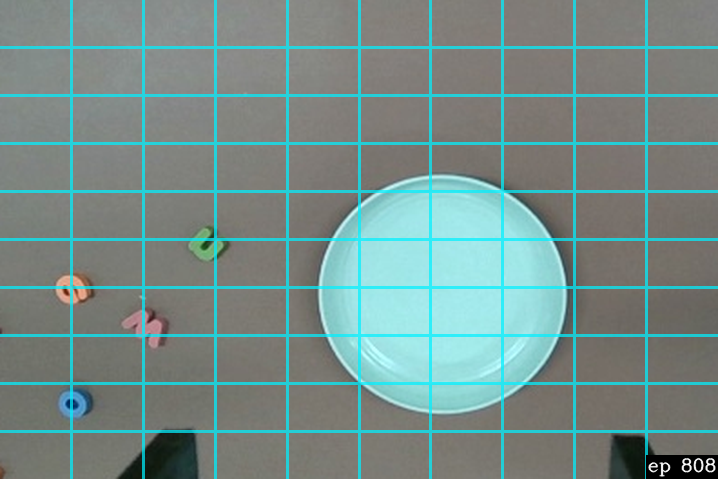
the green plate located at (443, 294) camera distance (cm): 58.1
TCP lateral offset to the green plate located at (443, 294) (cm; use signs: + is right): 0.4
